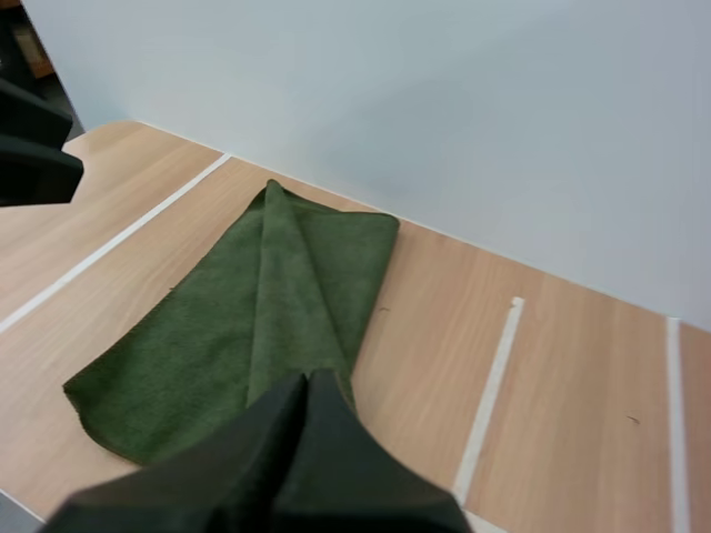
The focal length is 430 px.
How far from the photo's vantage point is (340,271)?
1.566 ft

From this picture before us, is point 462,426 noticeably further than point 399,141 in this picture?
No

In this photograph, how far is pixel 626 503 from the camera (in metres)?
0.34

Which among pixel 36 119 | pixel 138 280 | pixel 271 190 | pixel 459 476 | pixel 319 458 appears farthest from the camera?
pixel 271 190

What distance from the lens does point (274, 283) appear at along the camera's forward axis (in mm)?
458

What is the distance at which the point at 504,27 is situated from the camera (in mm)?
365

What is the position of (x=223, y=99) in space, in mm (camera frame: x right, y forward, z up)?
(-181, 567, 226)

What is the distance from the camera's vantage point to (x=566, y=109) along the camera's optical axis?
38.8 centimetres

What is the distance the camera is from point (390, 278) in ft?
1.61

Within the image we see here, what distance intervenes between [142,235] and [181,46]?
9.67 inches

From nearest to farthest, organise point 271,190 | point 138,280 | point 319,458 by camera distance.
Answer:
point 319,458, point 138,280, point 271,190

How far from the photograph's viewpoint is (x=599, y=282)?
19.33 inches

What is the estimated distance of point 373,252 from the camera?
489 mm

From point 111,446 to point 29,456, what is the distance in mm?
62

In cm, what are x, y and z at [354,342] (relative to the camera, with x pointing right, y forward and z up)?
(-0.5, 41.8, -7.0)

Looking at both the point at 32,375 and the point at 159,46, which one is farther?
the point at 159,46

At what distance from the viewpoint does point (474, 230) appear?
0.52 meters

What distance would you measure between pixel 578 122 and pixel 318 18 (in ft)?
0.90

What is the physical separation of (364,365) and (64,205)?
428 millimetres

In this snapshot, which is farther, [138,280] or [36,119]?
[138,280]

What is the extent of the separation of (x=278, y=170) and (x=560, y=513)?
0.51m

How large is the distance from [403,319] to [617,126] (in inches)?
10.48

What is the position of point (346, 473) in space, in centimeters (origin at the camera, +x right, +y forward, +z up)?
(-0.2, 6.2, -3.0)
